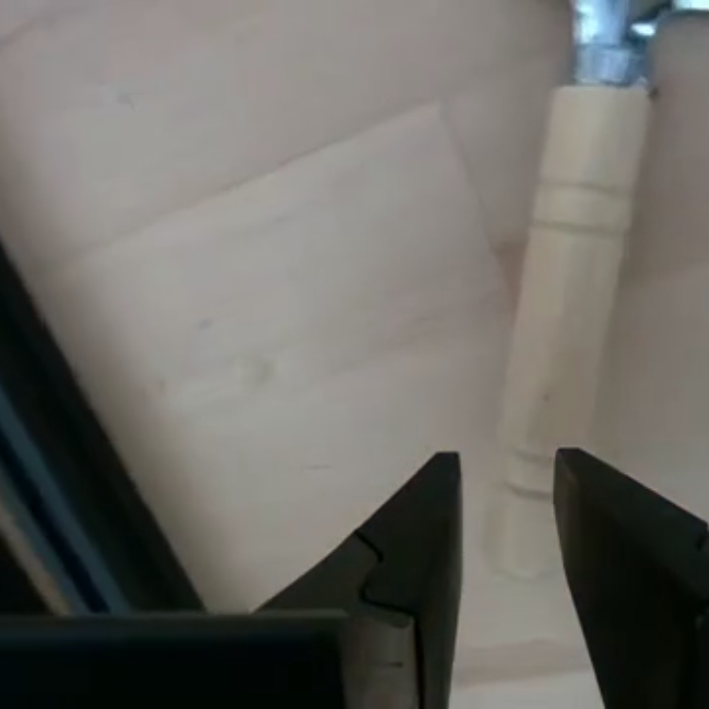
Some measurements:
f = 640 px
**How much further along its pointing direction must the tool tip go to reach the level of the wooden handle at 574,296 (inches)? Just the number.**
0.6

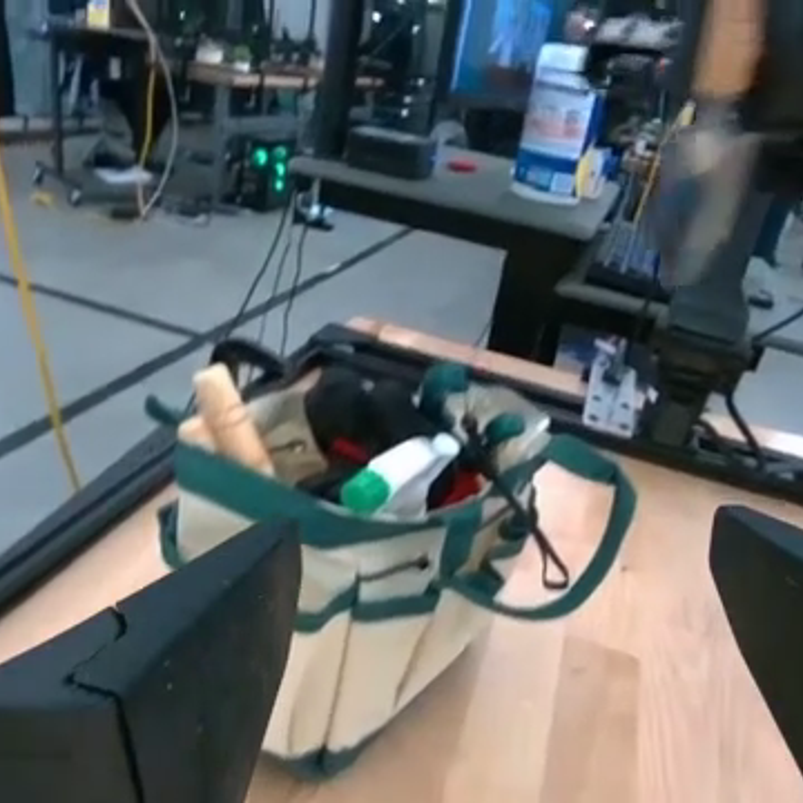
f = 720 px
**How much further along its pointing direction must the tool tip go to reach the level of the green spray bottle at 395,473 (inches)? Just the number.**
6.8

